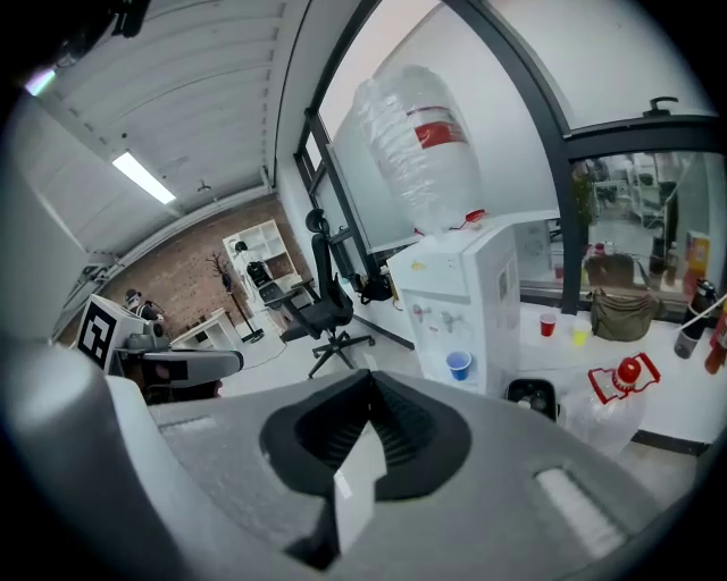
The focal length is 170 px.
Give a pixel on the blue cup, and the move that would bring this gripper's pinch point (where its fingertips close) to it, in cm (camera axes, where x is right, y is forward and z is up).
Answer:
(459, 367), offset (27.8, 33.5, -17.9)

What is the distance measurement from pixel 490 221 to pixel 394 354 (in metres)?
1.181

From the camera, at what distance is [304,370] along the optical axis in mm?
1540

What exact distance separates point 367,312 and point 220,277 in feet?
9.575

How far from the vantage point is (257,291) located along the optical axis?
2053 mm

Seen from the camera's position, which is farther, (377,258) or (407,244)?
(377,258)

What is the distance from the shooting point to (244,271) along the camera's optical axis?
210.7 centimetres

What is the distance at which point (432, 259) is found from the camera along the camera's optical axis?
0.381 meters

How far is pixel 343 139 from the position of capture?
1.318m

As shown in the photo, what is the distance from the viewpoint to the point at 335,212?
2.092 meters

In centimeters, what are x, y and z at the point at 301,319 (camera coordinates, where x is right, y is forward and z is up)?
(-44.5, 111.3, -21.3)

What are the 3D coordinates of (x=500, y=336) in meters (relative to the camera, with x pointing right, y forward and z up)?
(0.369, 0.395, -0.134)

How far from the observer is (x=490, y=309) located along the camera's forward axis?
339 millimetres

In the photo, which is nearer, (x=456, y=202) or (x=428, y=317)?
(x=456, y=202)

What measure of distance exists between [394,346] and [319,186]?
2.209 m

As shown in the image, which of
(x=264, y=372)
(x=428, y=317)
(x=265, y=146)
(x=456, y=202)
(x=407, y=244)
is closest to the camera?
(x=456, y=202)

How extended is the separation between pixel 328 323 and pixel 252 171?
3.272 metres

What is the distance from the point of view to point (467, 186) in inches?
13.24
